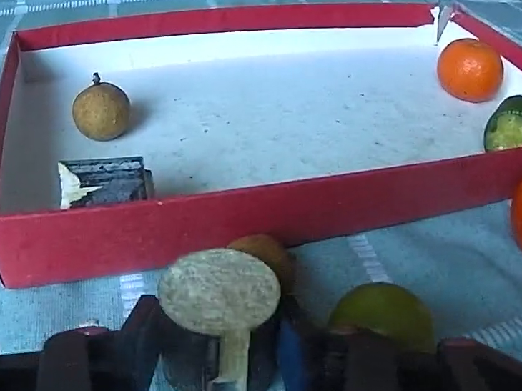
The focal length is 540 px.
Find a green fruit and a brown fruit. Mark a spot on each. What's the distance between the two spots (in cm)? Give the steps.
Green fruit: pixel (387, 310), depth ≈ 14.0 cm
Brown fruit: pixel (101, 110), depth ≈ 24.9 cm
Offset across the image ≈ 12.4 cm
Depth offset = 24.9 - 14.0 = 10.9 cm
Total distance = sqrt(offset across the image^2 + depth offset^2) = sqrt(12.4^2 + 10.9^2) = 16.5 cm
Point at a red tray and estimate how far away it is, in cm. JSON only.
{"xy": [292, 123], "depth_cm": 28.1}
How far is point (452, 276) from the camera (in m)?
0.190
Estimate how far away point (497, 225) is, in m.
0.214
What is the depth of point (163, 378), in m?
0.155
